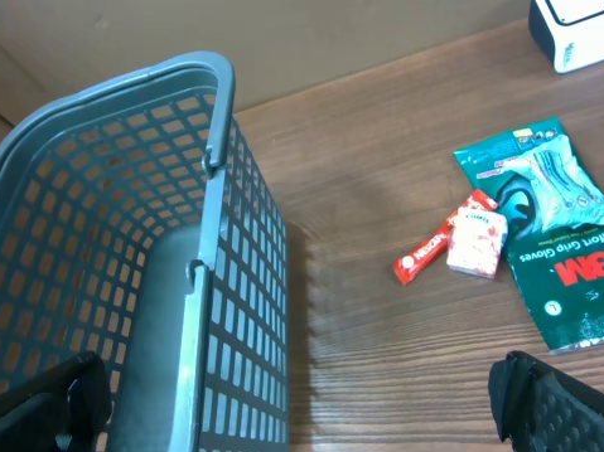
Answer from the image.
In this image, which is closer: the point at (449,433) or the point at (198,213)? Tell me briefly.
The point at (449,433), I think.

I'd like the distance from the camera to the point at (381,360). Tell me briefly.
Its depth is about 47.5 centimeters.

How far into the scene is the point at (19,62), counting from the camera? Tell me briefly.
About 69.6 centimeters.

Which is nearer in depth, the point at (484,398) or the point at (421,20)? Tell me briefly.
The point at (484,398) sits closer.

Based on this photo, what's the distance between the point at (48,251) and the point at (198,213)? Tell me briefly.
21.0 centimeters

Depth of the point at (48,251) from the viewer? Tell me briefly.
It's 49.2 centimeters away.

